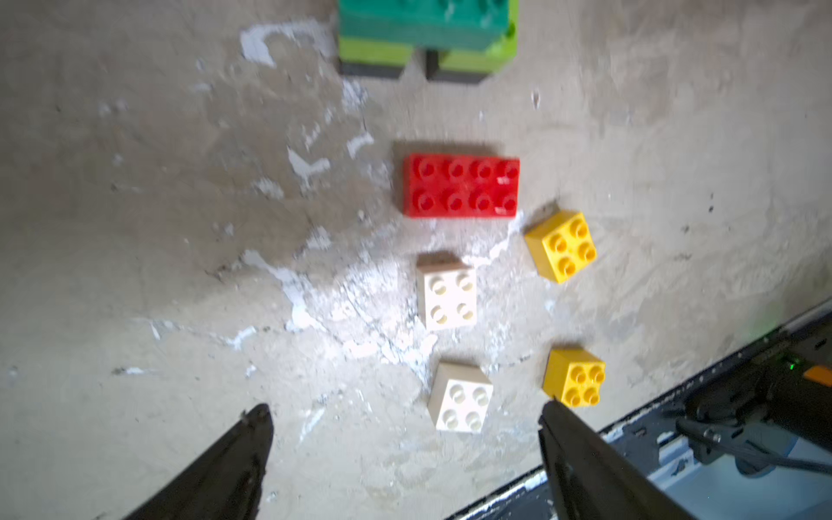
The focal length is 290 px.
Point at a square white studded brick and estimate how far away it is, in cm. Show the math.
Pixel: (463, 388)
Edge pixels: (431, 391), (488, 406)
Span in pixels = √((488 − 431)² + (406 − 391)²) = 59 px
Actual span ≈ 3.6 cm
Depth = focal length × actual span / span in pixels = 290 × 3.6 / 59 = 17.7 cm
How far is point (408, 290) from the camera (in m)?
0.183
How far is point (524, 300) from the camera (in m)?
0.205
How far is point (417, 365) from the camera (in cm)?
19.4
